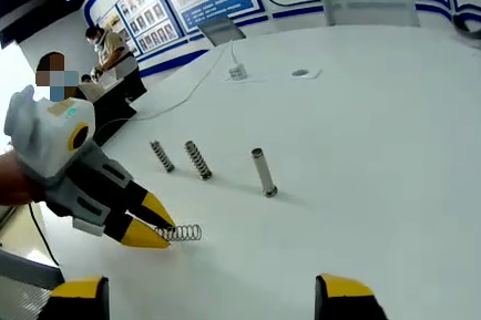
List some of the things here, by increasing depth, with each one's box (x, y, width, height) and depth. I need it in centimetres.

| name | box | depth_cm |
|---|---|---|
| metal cylinder | [252, 148, 25, 49] | 24.1 |
| white power adapter | [228, 63, 19, 18] | 54.6 |
| gray mesh chair | [198, 16, 48, 31] | 184.7 |
| information poster | [96, 8, 41, 45] | 318.3 |

